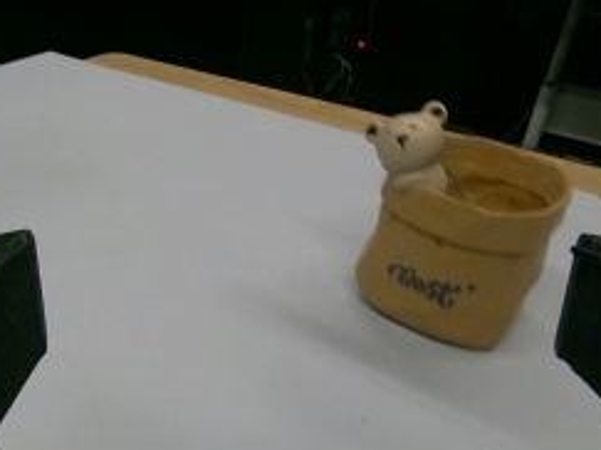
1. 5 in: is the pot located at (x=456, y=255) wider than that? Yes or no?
no
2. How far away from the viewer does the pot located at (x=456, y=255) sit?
22.4 cm
